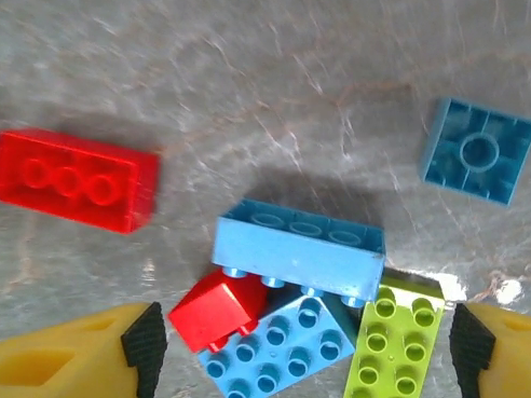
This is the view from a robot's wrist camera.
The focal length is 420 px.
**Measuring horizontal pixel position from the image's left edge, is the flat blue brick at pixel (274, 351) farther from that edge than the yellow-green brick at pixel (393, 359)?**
no

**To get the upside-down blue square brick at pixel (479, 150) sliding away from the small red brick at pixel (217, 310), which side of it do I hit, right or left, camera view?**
left

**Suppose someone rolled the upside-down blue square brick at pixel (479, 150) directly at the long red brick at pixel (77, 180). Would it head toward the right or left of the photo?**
left

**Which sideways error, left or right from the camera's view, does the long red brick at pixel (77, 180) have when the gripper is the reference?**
left

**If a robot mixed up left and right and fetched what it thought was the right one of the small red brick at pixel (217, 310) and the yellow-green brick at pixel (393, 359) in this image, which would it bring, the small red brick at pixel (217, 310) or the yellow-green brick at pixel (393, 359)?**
the small red brick

